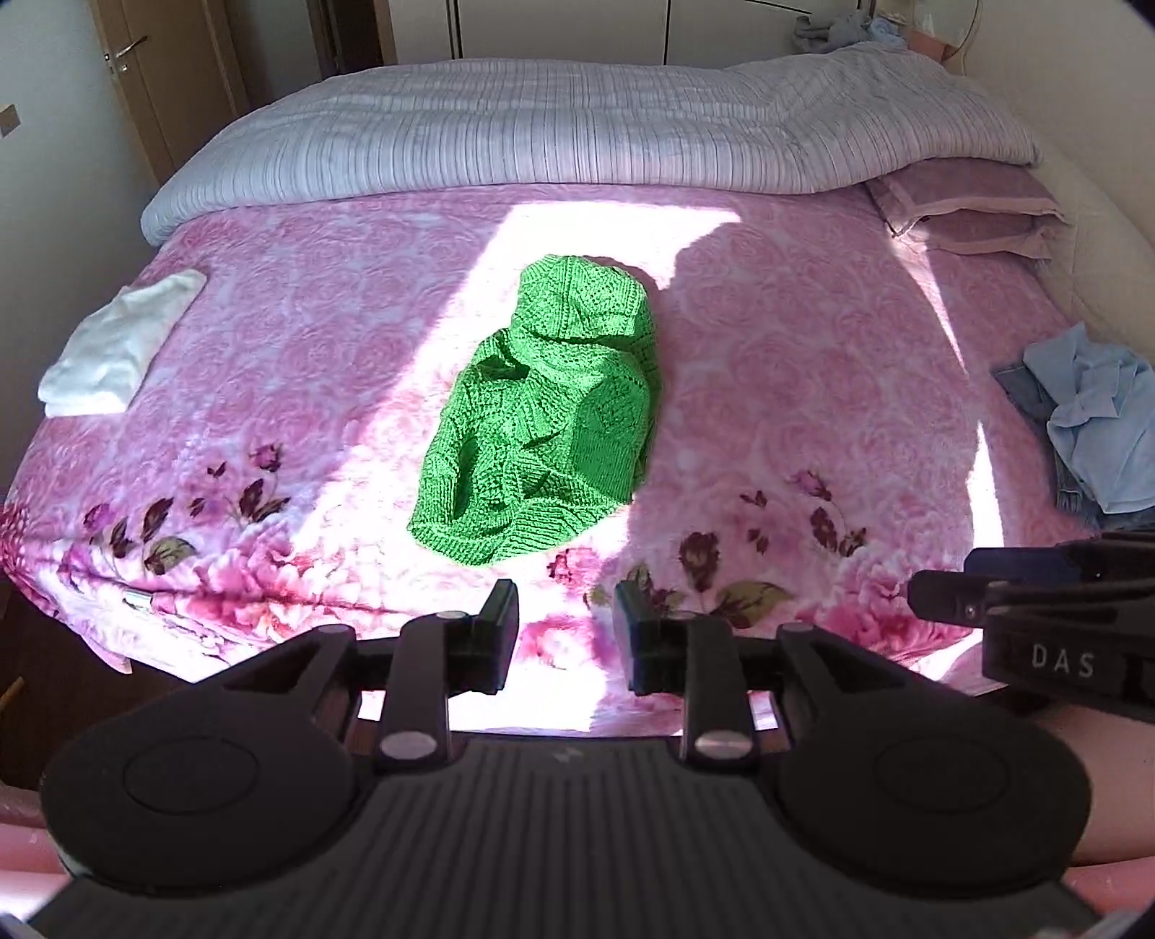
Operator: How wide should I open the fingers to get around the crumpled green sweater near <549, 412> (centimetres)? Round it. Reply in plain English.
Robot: The crumpled green sweater near <549, 412> is approximately 19 cm in width.
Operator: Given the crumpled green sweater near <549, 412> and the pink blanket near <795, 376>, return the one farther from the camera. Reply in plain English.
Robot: As for the crumpled green sweater near <549, 412> and the pink blanket near <795, 376>, the farther away is the pink blanket.
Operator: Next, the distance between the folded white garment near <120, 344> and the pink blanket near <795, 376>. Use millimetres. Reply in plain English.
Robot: The distance from the folded white garment near <120, 344> to the pink blanket near <795, 376> is 935 mm.
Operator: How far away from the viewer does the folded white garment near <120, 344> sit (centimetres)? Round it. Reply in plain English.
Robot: Seen from the camera, the folded white garment near <120, 344> lies at a depth of 57 cm.
